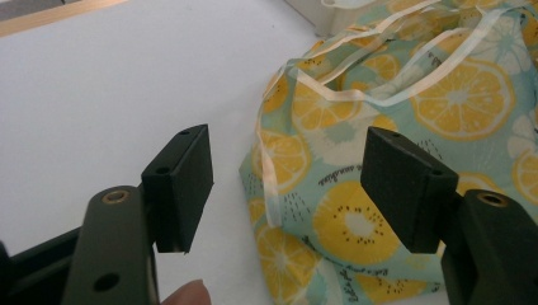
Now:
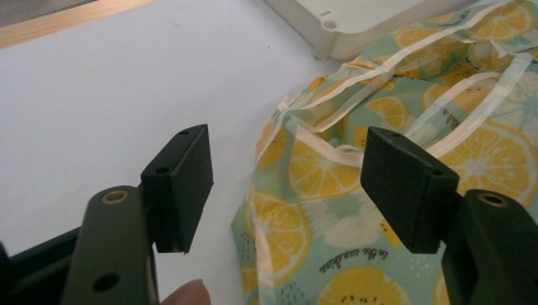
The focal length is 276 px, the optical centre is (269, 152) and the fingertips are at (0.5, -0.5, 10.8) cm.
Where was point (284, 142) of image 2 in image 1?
[287, 89]
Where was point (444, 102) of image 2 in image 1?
[429, 47]
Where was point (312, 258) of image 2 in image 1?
[312, 174]
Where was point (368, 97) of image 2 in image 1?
[364, 57]
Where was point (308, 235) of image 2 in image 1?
[309, 158]
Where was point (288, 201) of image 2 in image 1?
[291, 133]
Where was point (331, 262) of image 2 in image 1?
[329, 177]
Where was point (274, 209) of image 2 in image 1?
[279, 140]
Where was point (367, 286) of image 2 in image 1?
[361, 197]
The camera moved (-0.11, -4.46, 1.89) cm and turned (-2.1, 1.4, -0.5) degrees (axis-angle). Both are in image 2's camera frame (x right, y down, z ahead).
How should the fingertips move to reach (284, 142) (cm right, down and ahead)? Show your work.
Same point in image 1: (287, 89)
Lens distortion: small
Without the rotation = (287, 89) rotated by (2.1, -1.4, 0.5) degrees = (281, 78)
Parallax in y = 78 - 142 = -64 px
Pixels from centre = 78 - 152 = -74 px
Depth = (focal length * move down - pixels from centre * move ahead) / parallax = (276 * (-4.46) - (-74) * 1.89) / (-64) = (-1230.96 - (-139.86)) / (-64) = -1091.1 / (-64) = 17.0 cm
Right of the camera = (x - centre x) * depth / focal length = (284 - 269) * 17.0 / 276 = 0.9 cm
Down from the camera = (y - centre y) * depth / focal length = (142 - 152) * 17.0 / 276 = -0.6 cm
Offset = (right, down, depth) - fingertips = (0.9, -0.6, 17.0) - (0.5, -0.5, 10.8) = (0.4, -0.1, 6.2) cm
Is that point where the fingertips would close? no
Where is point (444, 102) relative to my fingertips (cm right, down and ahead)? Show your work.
Same point in image 1: (429, 47)
Lens distortion: small
Without the rotation = (429, 47) rotated by (2.1, -1.4, 0.5) degrees = (423, 38)
Parallax in y = 38 - 102 = -64 px
Pixels from centre = 38 - 152 = -114 px
Depth = (focal length * move down - pixels from centre * move ahead) / parallax = (276 * (-4.46) - (-114) * 1.89) / (-64) = (-1230.96 - (-215.46)) / (-64) = -1015.5 / (-64) = 15.9 cm
Right of the camera = (x - centre x) * depth / focal length = (444 - 269) * 15.9 / 276 = 10.1 cm
Down from the camera = (y - centre y) * depth / focal length = (102 - 152) * 15.9 / 276 = -2.9 cm
Offset = (right, down, depth) - fingertips = (10.1, -2.9, 15.9) - (0.5, -0.5, 10.8) = (9.6, -2.4, 5.1) cm
Is that point where the fingertips would close? no
